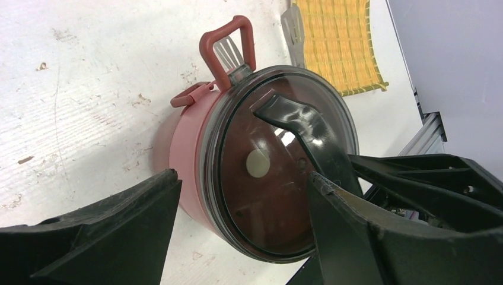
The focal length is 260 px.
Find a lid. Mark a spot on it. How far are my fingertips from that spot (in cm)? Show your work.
Where the fingertips would meet: pixel (241, 174), depth ≈ 14.9 cm
Lid: pixel (264, 161), depth ≈ 18.1 cm
Ahead = object depth - fingertip depth = 18.1 - 14.9 = 3.2 cm
Right of the fingertips ≈ 1.5 cm
Down from the fingertips ≈ -0.6 cm
Total distance = √(ahead² + right² + down²) = √(3.2² + 1.5² + (-0.6)²) = 3.6 cm
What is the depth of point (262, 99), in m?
0.17
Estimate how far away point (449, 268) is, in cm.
4.5
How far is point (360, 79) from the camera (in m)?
0.50
